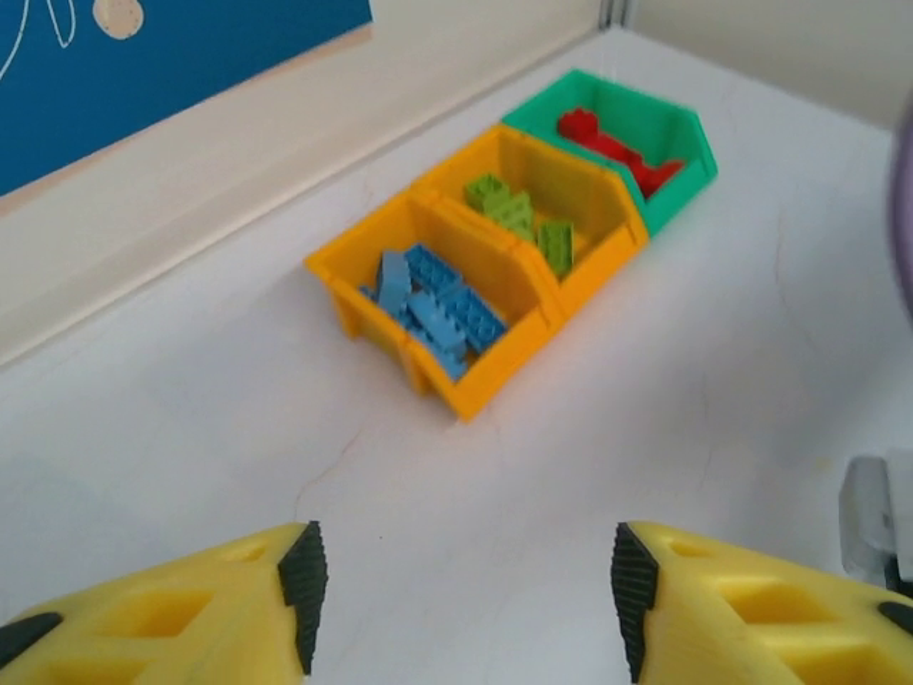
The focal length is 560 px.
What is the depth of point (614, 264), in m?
0.481
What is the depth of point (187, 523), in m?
0.414
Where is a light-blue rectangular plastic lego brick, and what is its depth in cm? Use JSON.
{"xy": [464, 306], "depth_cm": 47.9}
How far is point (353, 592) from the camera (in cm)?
37.4
